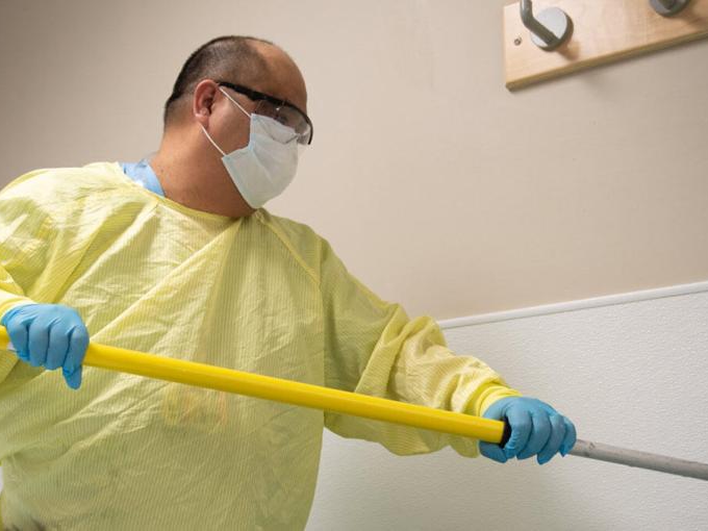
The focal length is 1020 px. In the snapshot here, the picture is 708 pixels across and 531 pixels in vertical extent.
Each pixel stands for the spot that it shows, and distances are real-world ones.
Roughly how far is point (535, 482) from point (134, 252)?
72 centimetres

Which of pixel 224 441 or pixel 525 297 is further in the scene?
pixel 525 297

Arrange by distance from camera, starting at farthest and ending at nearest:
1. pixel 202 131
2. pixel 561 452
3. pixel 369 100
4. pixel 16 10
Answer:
pixel 16 10, pixel 369 100, pixel 202 131, pixel 561 452

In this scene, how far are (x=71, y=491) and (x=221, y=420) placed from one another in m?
0.22

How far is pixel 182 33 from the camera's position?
92.8 inches

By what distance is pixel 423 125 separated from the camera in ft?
6.30

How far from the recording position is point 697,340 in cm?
154

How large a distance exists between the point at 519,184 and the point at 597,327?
302 mm

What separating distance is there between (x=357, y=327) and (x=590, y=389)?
386mm

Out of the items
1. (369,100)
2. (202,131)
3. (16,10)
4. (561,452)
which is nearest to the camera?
(561,452)

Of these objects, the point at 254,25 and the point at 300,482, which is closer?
the point at 300,482

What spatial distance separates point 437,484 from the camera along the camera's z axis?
5.67ft

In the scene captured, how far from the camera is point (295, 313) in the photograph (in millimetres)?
1577

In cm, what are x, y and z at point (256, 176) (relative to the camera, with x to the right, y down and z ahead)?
(-15, -14, 161)

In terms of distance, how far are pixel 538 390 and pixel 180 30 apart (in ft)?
4.06

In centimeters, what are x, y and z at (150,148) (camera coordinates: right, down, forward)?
(-46, -26, 230)

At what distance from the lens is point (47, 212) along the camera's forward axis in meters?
1.48

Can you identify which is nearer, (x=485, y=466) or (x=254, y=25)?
(x=485, y=466)

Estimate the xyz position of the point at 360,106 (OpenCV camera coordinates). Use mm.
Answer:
(14, -314, 2018)

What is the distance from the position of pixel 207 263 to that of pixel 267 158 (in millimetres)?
208

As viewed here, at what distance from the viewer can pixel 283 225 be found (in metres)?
1.71

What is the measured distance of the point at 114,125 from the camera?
2.41m

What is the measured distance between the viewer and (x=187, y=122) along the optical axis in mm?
1692
